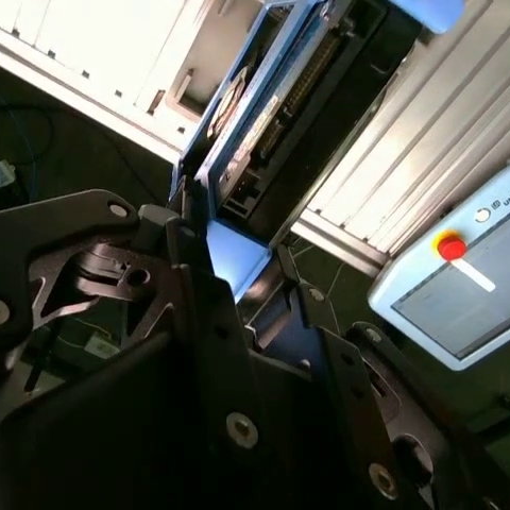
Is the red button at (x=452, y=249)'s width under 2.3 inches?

yes

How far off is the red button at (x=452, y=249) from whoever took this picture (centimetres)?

49.3 centimetres

